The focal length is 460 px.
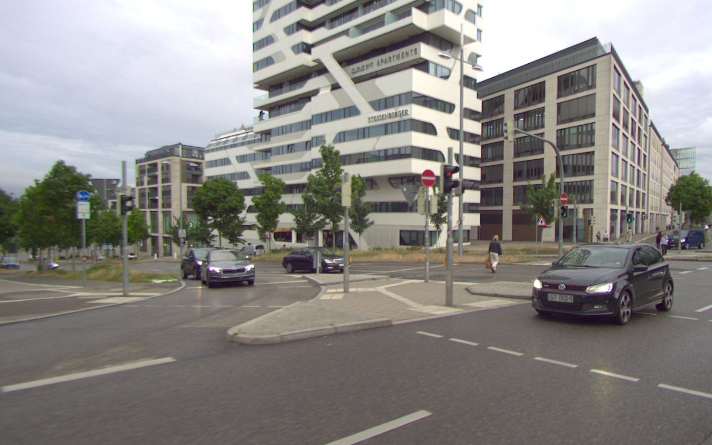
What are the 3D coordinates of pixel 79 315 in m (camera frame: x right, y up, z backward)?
(-5.65, -1.83, -9.74)

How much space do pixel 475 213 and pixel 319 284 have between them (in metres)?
49.8

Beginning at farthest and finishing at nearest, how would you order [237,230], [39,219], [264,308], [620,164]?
[237,230], [620,164], [39,219], [264,308]

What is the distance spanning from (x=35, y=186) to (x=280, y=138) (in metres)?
37.7

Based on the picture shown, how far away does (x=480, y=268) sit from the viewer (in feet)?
70.0

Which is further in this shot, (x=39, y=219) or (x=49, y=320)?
(x=39, y=219)

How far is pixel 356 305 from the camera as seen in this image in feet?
32.2

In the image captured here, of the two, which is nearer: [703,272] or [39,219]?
[703,272]

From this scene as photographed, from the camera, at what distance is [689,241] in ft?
145

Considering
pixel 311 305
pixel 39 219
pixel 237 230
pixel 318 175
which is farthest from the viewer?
pixel 237 230

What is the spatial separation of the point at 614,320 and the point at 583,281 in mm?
891

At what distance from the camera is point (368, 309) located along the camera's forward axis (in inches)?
355

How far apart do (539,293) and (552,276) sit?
45 centimetres

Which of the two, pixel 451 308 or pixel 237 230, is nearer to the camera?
pixel 451 308

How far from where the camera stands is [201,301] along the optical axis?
11710mm

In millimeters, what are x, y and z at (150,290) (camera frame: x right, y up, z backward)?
(-7050, -2244, -16296)

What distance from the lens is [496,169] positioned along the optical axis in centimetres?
7284

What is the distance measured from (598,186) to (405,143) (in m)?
24.6

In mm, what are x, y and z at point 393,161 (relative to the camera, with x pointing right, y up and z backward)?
(4604, 6966, -55624)

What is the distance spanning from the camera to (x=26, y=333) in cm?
763

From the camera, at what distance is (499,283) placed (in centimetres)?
1392

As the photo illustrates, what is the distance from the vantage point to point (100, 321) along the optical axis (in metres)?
8.59

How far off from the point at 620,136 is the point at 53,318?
67415mm
